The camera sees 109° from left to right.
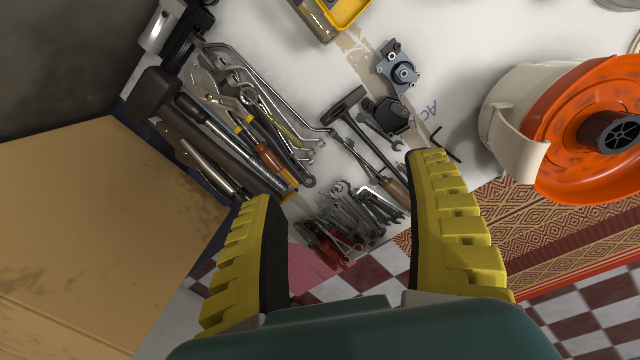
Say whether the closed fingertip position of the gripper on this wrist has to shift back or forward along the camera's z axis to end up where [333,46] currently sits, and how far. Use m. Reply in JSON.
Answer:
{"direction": "forward", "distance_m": 0.228}

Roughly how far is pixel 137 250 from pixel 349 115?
391 millimetres

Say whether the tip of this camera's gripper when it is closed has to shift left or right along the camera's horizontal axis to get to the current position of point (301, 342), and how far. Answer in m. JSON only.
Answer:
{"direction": "left", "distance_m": 0.016}

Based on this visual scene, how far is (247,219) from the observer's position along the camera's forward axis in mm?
119

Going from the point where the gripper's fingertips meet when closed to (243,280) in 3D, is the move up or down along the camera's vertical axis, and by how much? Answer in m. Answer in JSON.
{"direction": "down", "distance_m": 0.027}

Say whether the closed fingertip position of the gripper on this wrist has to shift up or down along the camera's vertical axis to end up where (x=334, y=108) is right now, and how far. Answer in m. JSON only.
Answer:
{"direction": "up", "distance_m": 0.131}

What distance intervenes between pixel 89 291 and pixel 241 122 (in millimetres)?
298

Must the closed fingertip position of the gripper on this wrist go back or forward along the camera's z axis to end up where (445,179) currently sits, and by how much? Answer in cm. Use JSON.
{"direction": "back", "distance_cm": 4.8}

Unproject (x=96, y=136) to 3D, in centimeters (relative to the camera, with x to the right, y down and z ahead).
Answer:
(-38.1, -7.4, 39.3)

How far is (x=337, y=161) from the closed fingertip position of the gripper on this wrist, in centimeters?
32.6

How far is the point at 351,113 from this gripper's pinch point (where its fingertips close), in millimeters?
308

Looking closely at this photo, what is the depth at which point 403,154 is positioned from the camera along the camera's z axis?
17.60 inches

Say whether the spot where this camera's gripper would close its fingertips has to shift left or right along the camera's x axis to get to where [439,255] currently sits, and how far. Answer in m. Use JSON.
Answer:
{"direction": "right", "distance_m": 0.021}

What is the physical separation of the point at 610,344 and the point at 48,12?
254.3cm

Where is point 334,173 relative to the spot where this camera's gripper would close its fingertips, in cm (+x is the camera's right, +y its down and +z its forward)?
(1.7, -2.2, 33.5)

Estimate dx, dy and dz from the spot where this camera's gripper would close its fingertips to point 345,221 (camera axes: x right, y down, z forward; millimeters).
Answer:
(45, 85, 380)

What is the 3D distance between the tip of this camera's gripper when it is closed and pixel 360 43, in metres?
0.32

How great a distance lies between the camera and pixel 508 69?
36.9 centimetres

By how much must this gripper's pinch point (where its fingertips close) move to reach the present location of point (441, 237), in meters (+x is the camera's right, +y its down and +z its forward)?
(0.024, 0.008, -0.071)

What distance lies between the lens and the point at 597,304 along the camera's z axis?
1.20m
